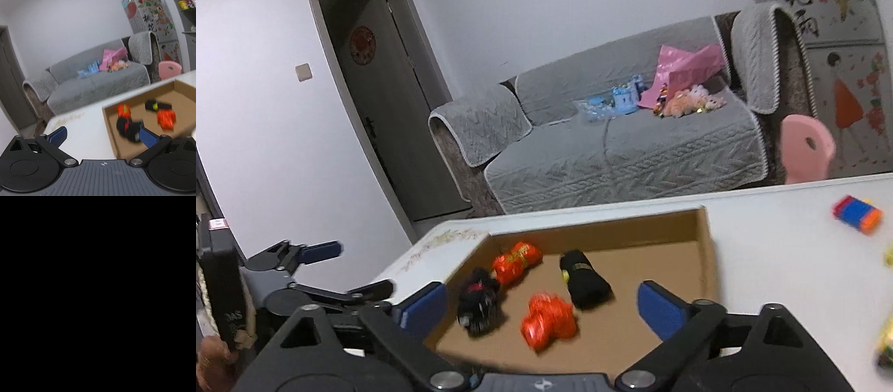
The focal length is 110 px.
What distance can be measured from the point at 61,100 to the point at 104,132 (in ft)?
3.115

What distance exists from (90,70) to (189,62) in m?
1.396

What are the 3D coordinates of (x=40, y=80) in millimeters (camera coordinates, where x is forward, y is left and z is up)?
(1283, 723, 231)

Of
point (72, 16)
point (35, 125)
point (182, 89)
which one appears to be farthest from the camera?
point (35, 125)

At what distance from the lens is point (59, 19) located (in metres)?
1.432

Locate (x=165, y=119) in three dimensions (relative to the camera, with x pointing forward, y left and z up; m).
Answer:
(0.261, -0.182, -0.056)

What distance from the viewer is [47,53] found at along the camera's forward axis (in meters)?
1.637

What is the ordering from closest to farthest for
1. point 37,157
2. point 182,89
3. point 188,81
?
1. point 37,157
2. point 182,89
3. point 188,81

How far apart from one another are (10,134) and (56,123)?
3.551 feet

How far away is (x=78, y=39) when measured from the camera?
5.214ft

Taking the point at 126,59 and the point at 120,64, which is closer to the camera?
the point at 120,64

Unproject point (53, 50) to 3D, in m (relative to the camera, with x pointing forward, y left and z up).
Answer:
(1.631, 0.728, 0.768)

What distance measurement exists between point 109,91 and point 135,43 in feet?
2.127

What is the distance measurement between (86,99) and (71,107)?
0.206m

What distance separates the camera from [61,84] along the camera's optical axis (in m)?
1.645

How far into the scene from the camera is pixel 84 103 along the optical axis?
47.72 inches

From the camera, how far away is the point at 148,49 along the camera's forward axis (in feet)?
3.258

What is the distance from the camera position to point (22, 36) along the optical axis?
1450 millimetres

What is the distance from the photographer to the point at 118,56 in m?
1.318

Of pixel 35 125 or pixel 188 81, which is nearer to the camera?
pixel 188 81

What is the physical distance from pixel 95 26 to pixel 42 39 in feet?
2.905

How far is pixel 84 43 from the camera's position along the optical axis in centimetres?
161.9
